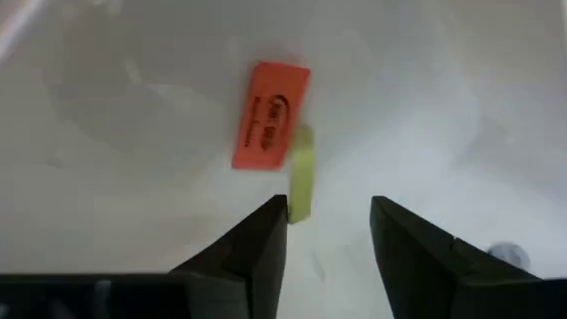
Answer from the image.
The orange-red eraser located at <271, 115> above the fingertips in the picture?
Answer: Yes.
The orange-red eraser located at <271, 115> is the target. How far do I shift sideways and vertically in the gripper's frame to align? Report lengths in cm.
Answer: Go 2.3 cm left and 2.7 cm up.
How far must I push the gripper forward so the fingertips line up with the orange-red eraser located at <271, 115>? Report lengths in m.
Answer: Something like 0.028 m.
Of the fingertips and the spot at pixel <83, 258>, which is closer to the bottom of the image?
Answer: The spot at pixel <83, 258> is closer to the bottom edge than the fingertips.
